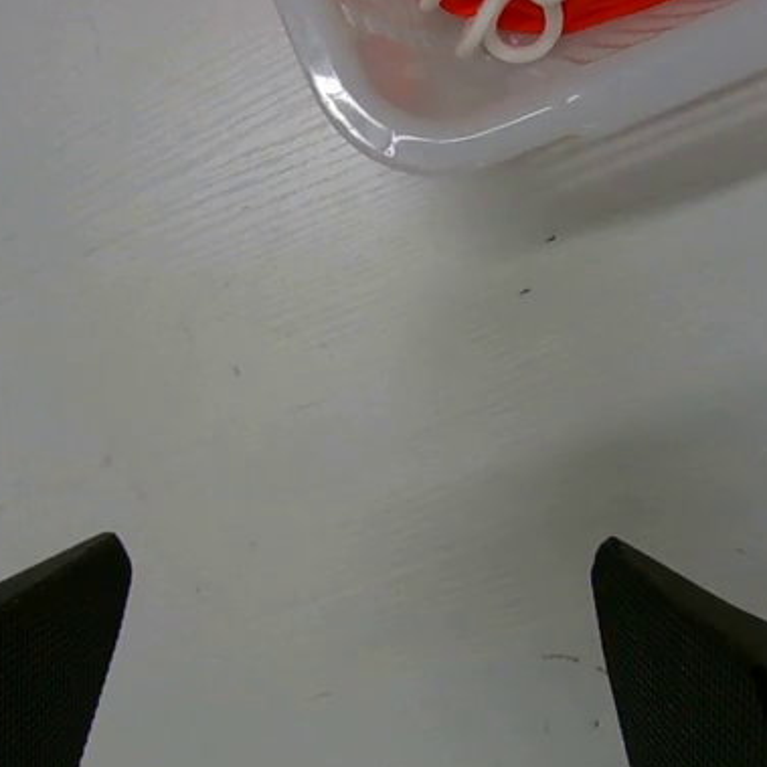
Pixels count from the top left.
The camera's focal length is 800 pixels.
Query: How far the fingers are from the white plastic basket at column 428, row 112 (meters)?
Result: 0.129
